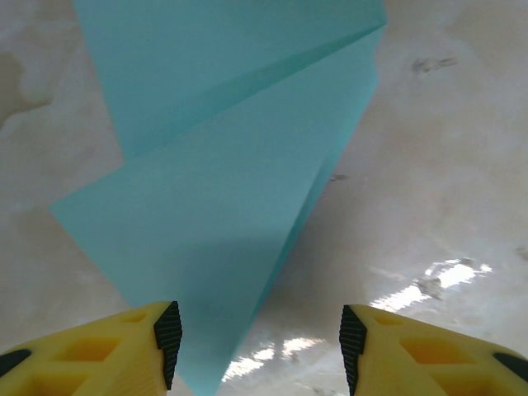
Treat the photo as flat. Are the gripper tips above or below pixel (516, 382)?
above
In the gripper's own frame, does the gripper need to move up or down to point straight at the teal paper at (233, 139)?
up
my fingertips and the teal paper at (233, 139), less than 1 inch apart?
nope
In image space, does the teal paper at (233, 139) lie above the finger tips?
yep
